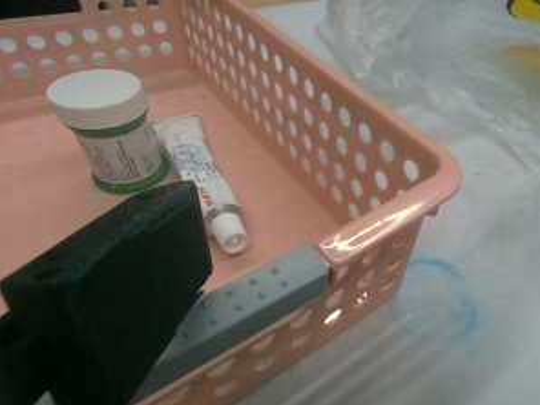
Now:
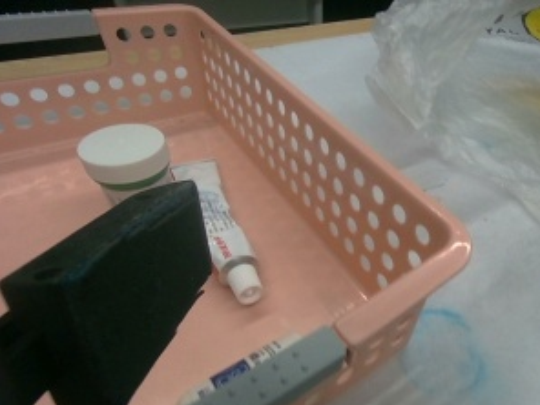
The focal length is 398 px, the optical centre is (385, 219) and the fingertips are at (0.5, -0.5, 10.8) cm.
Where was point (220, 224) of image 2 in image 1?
[202, 175]
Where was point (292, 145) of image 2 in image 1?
[277, 93]
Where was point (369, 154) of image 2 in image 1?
[356, 91]
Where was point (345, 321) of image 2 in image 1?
[327, 241]
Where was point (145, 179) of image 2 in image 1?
[122, 125]
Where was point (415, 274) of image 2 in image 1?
[401, 200]
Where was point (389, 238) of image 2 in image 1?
[377, 179]
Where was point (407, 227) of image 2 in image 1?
[395, 164]
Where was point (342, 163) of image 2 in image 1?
[327, 104]
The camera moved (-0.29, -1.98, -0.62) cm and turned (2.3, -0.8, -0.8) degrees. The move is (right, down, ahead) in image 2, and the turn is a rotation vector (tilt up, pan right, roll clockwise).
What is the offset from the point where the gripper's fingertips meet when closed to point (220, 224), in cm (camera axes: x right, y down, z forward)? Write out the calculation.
Same point in image 1: (202, 175)
Lens distortion: small
With the camera's turn undone = (202, 175) rotated by (-2.3, 0.8, 0.8) degrees = (210, 189)
Disparity in y = 189 - 224 = -35 px
Pixels from centre = 189 - 219 = -30 px
Depth = (focal length × move down - pixels from centre × move ahead) / disparity = (398 × (-1.98) - (-30) × (-0.62)) / (-35) = (-788.04 - 18.6) / (-35) = -806.64 / (-35) = 23.0 cm
Right of the camera = (x - centre x) × depth / focal length = (220 - 385) × 23.0 / 398 = -9.5 cm
Down from the camera = (y - centre y) × depth / focal length = (224 - 219) × 23.0 / 398 = 0.3 cm
Offset = (right, down, depth) - fingertips = (-9.5, 0.3, 23.0) - (0.5, -0.5, 10.8) = (-10.0, 0.8, 12.2) cm
If I closed now, would that point be between the fingertips? no
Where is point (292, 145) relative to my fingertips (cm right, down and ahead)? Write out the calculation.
Same point in image 1: (277, 93)
Lens distortion: small
With the camera's turn undone = (277, 93) rotated by (-2.3, 0.8, 0.8) degrees = (286, 109)
Disparity in y = 109 - 145 = -36 px
Pixels from centre = 109 - 219 = -110 px
Depth = (focal length × move down - pixels from centre × move ahead) / disparity = (398 × (-1.98) - (-110) × (-0.62)) / (-36) = (-788.04 - 68.2) / (-36) = -856.24 / (-36) = 23.8 cm
Right of the camera = (x - centre x) × depth / focal length = (292 - 385) × 23.8 / 398 = -5.6 cm
Down from the camera = (y - centre y) × depth / focal length = (145 - 219) × 23.8 / 398 = -4.4 cm
Offset = (right, down, depth) - fingertips = (-5.6, -4.4, 23.8) - (0.5, -0.5, 10.8) = (-6.1, -3.9, 13.0) cm
If I closed now, would that point be between the fingertips? no
